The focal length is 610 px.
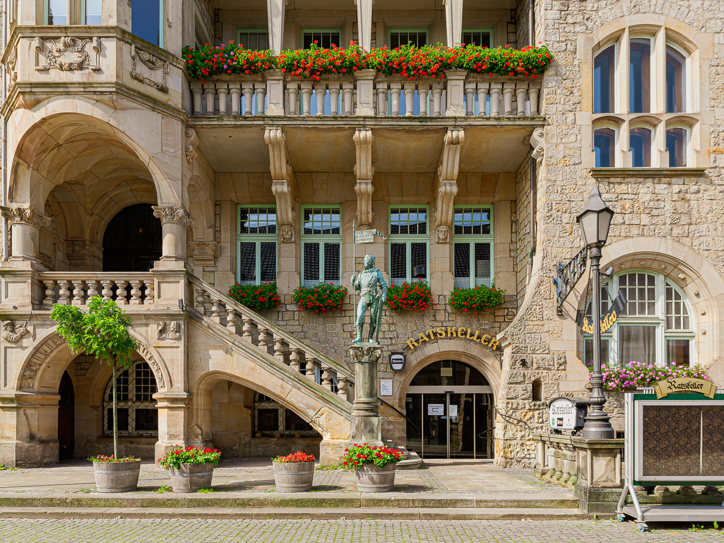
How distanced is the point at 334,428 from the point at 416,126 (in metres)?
6.56

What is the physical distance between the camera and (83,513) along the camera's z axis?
8.66 meters

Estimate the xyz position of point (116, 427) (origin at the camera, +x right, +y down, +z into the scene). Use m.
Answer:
(-4.05, 2.57, 10.05)

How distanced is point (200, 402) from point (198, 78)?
6.98 meters

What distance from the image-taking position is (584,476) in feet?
28.4

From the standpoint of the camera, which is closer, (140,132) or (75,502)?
(75,502)

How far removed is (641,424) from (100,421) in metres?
12.0

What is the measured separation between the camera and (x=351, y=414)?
11468 mm

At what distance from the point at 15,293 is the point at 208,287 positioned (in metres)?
3.85

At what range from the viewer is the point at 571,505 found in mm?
8754

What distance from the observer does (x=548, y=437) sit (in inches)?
426

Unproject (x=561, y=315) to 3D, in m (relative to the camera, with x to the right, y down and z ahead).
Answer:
(4.16, 0.92, 12.75)

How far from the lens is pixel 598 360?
346 inches

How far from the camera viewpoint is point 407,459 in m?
12.1

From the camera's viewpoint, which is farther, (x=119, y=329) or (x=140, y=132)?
(x=140, y=132)

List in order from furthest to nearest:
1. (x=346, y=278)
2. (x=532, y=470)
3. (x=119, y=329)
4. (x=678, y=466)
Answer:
1. (x=346, y=278)
2. (x=532, y=470)
3. (x=119, y=329)
4. (x=678, y=466)

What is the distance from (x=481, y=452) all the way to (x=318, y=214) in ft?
23.2

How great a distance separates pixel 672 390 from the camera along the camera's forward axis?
8.29 meters

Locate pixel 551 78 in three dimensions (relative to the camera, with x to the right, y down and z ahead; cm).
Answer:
(409, -418, 1320)

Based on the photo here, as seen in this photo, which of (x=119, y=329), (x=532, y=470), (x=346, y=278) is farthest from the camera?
(x=346, y=278)

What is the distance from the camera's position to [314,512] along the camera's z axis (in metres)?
8.62

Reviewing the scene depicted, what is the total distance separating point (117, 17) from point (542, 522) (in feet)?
38.7

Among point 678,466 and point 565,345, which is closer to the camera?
point 678,466
